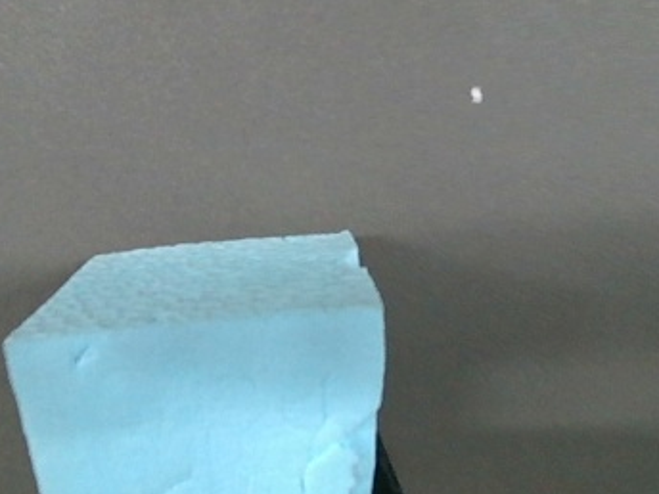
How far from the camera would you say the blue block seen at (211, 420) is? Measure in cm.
11.5 cm.
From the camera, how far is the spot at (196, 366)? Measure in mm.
113 mm.
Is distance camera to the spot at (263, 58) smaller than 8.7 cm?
No.
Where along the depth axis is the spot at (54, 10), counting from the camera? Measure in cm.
16.5 cm.
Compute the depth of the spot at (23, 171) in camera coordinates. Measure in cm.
17.4 cm.
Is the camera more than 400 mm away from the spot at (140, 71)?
No.
